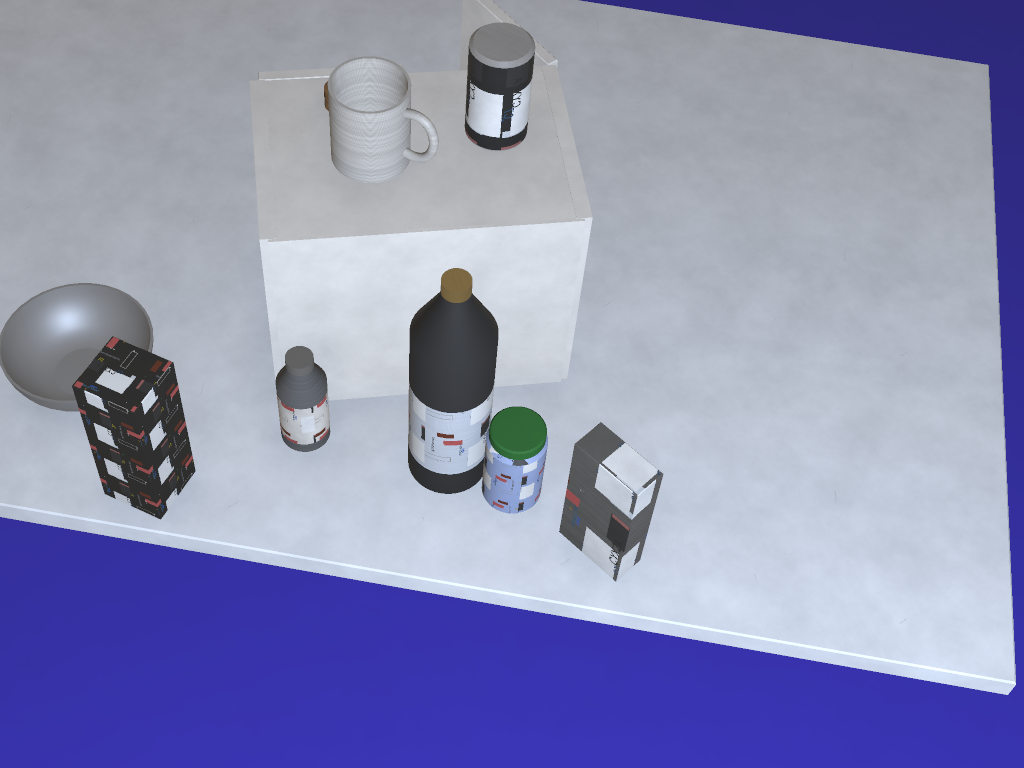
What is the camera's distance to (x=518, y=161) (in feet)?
5.03

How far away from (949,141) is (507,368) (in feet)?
2.44

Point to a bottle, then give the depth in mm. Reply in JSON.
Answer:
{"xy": [303, 401], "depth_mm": 1555}

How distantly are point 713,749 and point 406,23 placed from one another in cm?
114.6

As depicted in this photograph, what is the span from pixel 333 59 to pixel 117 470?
73.8cm

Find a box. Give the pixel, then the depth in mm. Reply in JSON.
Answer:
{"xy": [135, 426], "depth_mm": 1429}

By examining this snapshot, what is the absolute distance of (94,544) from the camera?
2322 mm

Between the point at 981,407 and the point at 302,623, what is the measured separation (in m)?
1.08

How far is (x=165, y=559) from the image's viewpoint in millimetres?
2314

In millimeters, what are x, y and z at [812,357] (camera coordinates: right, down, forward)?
(358, -32, 1756)

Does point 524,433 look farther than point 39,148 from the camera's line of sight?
No

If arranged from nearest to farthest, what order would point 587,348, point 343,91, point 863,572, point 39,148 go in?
point 343,91 → point 863,572 → point 587,348 → point 39,148

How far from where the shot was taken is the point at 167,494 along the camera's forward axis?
5.118 ft

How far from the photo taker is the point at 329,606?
2284mm

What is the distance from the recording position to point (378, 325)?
1.58 metres

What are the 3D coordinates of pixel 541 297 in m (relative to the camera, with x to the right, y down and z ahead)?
(0.032, -0.093, 1.579)

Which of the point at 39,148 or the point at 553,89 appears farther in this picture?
the point at 39,148

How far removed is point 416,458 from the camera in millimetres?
1584

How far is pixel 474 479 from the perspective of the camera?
161.0 cm
